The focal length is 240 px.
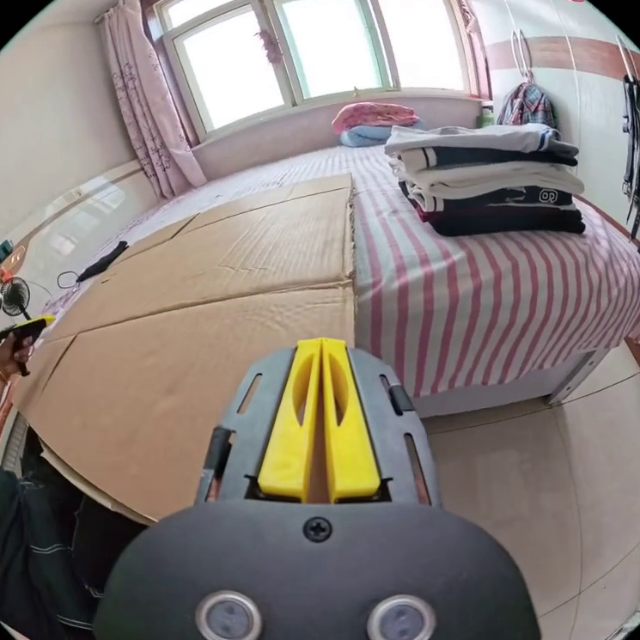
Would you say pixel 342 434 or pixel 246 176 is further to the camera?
pixel 246 176

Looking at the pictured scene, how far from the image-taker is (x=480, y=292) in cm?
30.4

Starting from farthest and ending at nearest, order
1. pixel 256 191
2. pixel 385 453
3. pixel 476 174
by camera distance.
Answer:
pixel 256 191 > pixel 476 174 > pixel 385 453

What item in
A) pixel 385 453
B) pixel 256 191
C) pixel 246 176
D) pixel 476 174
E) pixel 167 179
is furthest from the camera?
pixel 167 179

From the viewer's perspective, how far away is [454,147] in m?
0.295

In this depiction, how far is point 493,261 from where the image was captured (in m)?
0.307

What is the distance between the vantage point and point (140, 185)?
1738mm

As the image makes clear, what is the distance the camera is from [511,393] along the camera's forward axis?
527mm

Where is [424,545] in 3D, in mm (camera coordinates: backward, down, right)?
(-34, 47, 23)

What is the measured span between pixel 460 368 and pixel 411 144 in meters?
0.387

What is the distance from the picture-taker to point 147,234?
1.171 meters

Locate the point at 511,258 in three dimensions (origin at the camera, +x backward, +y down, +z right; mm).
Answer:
(-300, -103, 296)

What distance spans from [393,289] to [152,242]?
962mm

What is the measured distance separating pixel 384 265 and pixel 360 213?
9.20 inches

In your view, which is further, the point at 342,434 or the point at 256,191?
the point at 256,191

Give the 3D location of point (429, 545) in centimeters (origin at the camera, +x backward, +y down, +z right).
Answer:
(-3.4, 4.8, 2.4)

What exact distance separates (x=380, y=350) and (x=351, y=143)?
1.745 meters

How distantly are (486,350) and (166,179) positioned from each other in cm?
279.2

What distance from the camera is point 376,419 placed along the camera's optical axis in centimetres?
7.4

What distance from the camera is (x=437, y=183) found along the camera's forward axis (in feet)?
1.057

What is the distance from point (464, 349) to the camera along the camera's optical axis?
0.358 metres

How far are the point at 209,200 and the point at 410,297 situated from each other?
4.627 ft

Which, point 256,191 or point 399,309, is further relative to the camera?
point 256,191
